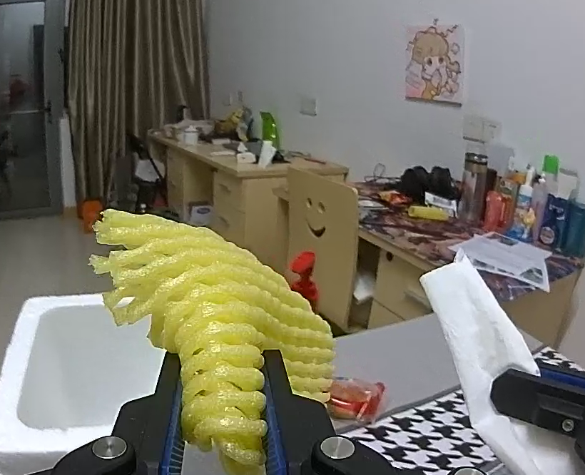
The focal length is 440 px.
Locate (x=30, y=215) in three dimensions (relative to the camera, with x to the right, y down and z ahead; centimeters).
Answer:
(-230.4, -21.5, 339.5)

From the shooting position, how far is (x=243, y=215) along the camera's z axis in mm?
1894

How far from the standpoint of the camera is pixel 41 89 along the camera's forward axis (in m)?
3.143

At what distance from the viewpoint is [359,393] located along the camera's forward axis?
0.461 m

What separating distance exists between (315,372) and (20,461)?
163mm

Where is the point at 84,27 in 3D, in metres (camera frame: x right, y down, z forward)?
(-1.631, -1.752, 3.008)

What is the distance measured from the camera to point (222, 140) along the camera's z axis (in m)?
2.758

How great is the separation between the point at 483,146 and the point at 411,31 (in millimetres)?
587

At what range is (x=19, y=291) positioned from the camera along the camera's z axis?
83.27 inches

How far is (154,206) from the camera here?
2.946m

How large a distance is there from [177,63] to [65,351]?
3.656 meters

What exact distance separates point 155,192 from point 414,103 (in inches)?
78.84

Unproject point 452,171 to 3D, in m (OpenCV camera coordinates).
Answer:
(0.609, -0.246, 1.571)

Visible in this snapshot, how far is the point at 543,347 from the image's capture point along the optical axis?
619 mm

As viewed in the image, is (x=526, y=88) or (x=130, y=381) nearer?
(x=130, y=381)

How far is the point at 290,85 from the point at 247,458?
2587mm

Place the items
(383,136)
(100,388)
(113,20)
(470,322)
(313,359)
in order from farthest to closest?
1. (113,20)
2. (383,136)
3. (100,388)
4. (470,322)
5. (313,359)

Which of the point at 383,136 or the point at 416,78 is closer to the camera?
the point at 416,78

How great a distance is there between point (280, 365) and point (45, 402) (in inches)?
9.49

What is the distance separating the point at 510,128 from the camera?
1.316m

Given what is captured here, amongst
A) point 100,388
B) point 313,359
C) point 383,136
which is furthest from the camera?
point 383,136

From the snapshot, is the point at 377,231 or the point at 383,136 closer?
the point at 377,231

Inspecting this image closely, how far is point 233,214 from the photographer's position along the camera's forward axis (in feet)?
6.583
